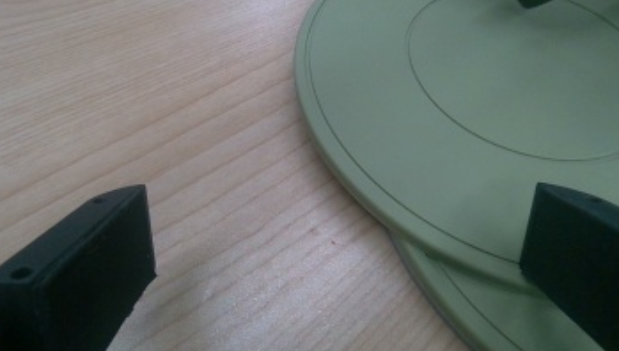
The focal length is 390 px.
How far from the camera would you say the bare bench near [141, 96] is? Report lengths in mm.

142 millimeters.

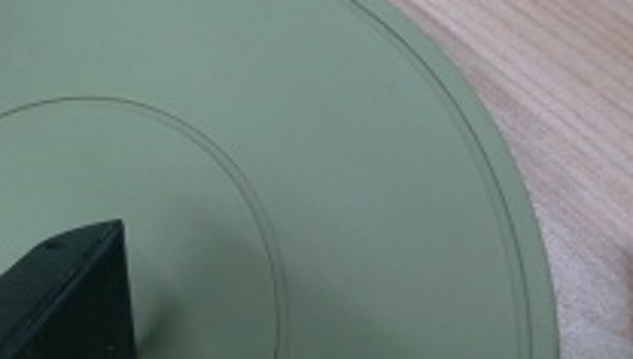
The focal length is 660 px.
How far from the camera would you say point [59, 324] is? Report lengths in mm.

70 millimeters.

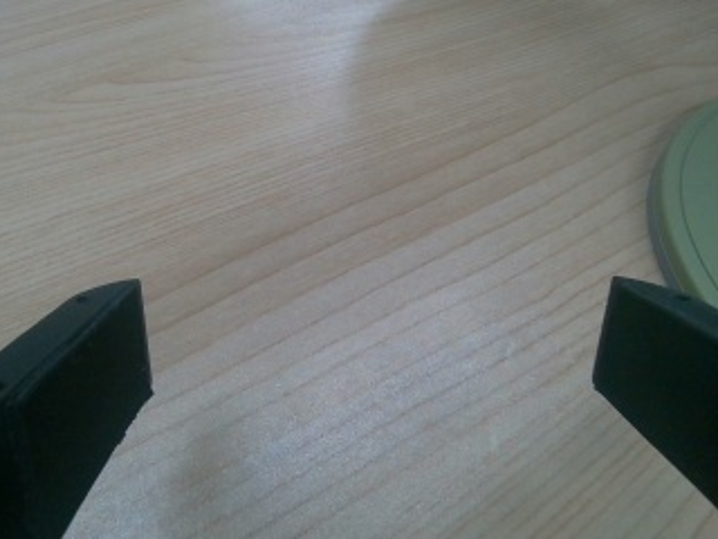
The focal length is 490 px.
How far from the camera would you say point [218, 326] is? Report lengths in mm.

134 millimeters.

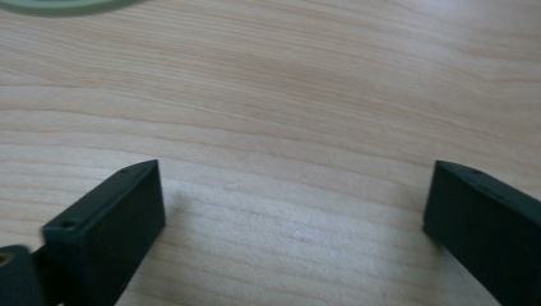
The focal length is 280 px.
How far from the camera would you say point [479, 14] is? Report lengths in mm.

148 millimeters.

